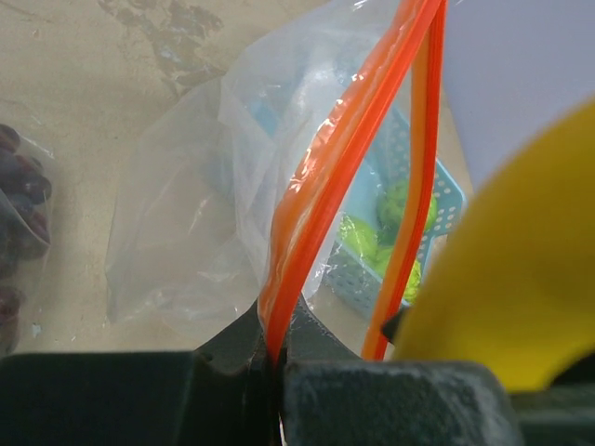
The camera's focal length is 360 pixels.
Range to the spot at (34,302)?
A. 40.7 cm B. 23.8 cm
B.
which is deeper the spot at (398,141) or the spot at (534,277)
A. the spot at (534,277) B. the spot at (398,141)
B.
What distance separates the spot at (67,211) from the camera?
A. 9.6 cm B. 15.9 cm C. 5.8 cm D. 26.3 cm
D.
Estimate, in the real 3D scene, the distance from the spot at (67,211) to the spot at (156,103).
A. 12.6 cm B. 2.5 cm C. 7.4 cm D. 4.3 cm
A.
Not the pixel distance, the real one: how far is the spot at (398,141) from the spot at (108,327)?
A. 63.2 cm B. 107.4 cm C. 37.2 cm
C.
